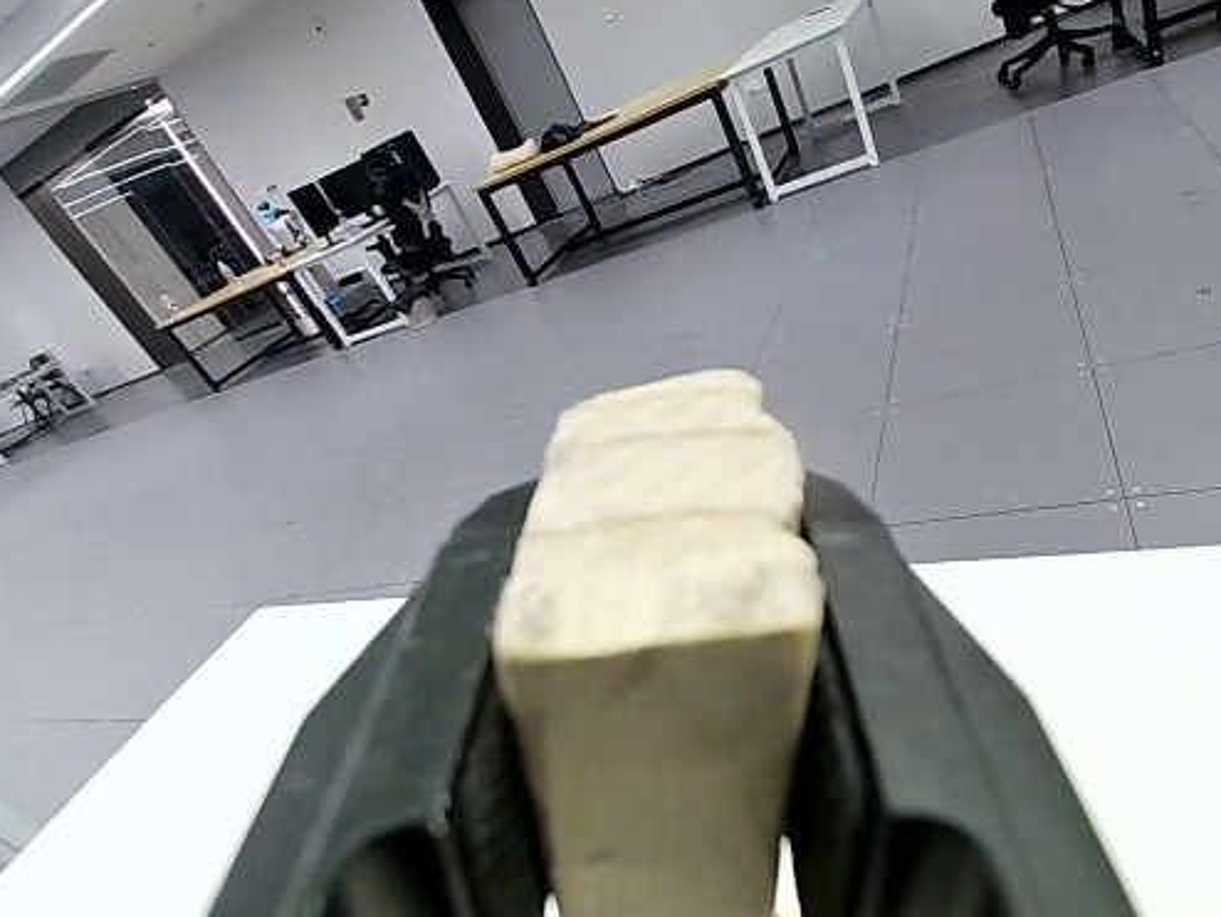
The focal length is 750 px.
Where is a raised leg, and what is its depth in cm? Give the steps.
Position in the image: (656, 594)
Endpoints: (495, 653), (816, 653)
Size in pixels = 816 - 495 = 321 px
Real size ≈ 2.5 cm
Depth = focal length * real size / size in pixels = 750 * 2.5 / 321 = 5.8 cm
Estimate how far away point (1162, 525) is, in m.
1.244
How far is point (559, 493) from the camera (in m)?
0.073
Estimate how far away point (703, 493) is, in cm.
7.0
